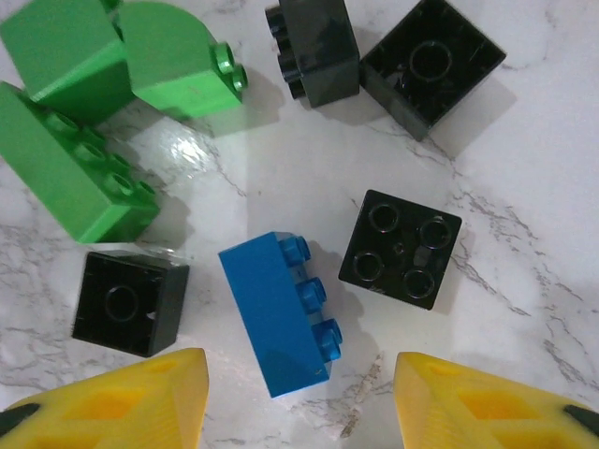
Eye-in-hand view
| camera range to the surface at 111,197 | 12.3 centimetres. |
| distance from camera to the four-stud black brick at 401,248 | 11.7 centimetres. |
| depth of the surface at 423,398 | 7.3 centimetres. |
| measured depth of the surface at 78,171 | 12.3 centimetres. |
